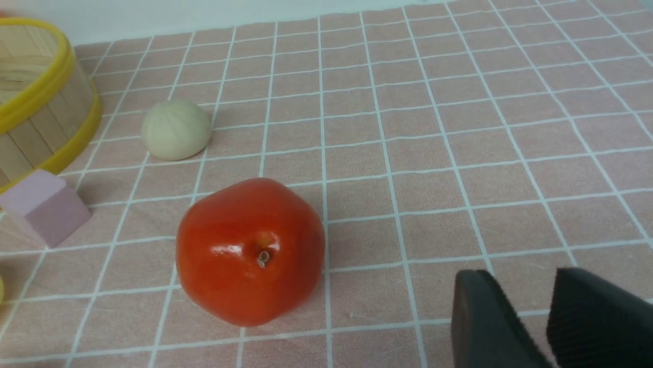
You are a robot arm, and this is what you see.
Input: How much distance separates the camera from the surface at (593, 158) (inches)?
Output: 13.4 in
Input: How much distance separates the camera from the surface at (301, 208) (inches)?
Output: 9.7 in
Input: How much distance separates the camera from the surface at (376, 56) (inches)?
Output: 18.5 in
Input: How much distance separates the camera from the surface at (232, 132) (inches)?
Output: 15.8 in
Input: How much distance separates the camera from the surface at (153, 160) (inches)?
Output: 15.0 in
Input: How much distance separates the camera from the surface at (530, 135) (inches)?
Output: 14.4 in
